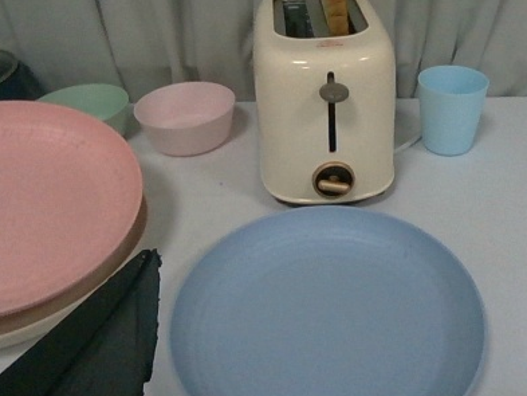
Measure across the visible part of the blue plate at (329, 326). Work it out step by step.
Physical size: about 22.0 cm
Opposite edges: (170, 327), (484, 327)
Size in the image = 484 - 170 = 314 px
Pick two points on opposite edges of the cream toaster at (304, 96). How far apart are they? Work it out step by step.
Physical size: about 12.4 cm
Opposite edges: (256, 96), (394, 96)
Size in the image = 394 - 256 = 138 px
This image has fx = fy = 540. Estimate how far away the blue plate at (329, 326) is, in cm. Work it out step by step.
Distance = focal length * physical size / size in the image = 540 * 22.0 / 314 = 37.8 cm
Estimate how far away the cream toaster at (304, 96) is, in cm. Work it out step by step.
Distance = focal length * physical size / size in the image = 540 * 12.4 / 138 = 48.5 cm
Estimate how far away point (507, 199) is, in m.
0.530
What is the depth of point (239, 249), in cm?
44.8
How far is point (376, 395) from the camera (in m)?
0.344
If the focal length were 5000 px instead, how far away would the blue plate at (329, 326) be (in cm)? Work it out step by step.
Distance = focal length * physical size / size in the image = 5000 * 22.0 / 314 = 350.3 cm
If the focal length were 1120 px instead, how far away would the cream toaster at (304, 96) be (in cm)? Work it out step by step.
Distance = focal length * physical size / size in the image = 1120 * 12.4 / 138 = 100.6 cm
